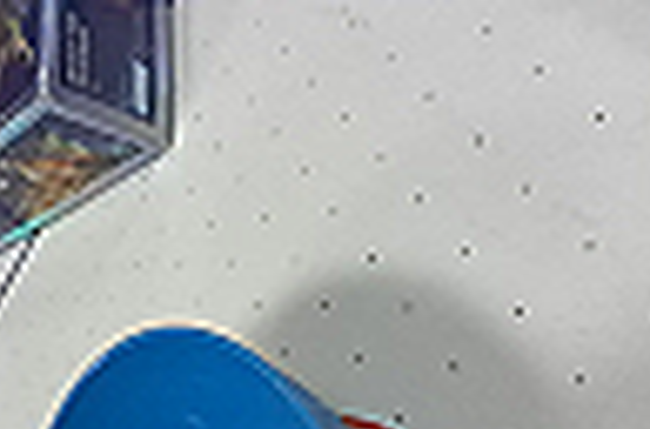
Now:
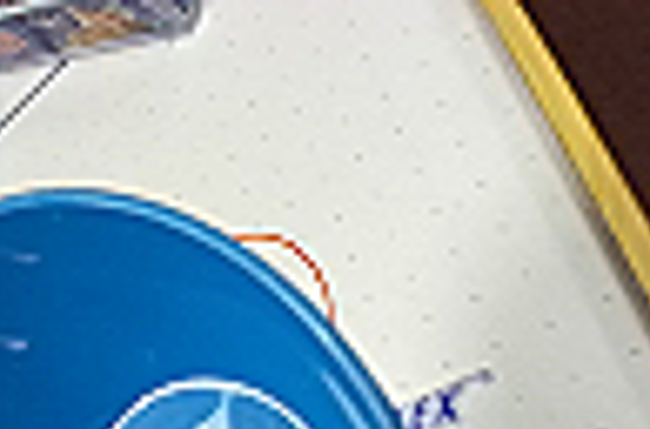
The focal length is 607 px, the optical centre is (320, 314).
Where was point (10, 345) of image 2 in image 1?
out of view
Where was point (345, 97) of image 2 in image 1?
[409, 164]
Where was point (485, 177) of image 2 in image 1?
out of view
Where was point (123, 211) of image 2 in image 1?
moved
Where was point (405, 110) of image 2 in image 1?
[527, 152]
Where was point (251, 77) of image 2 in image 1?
[258, 181]
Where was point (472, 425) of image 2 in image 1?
out of view
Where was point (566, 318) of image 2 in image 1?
out of view
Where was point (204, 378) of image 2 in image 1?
out of view
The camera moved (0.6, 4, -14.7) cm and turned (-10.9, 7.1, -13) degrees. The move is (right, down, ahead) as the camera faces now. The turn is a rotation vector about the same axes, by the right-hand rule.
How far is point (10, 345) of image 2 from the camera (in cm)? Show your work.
Match in image 1: out of view, so can't triangulate
Estimated depth ≈ 16.3 cm
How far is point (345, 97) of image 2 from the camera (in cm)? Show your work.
Match in image 1: (409, 164)
Lens distortion: small
Corrected for the turn = (409, 164) rotated by (10.9, -7.1, 13) degrees = (383, 55)
Shift in y = 55 - 97 = -42 px
Pixels from centre = 55 - 314 = -259 px
Depth = (focal length * move down - pixels from centre * move ahead) / shift = (607 * 4 - (-259) * (-14.7)) / (-42) = (2428 - 3807.3) / (-42) = -1379.3 / (-42) = 32.8 cm
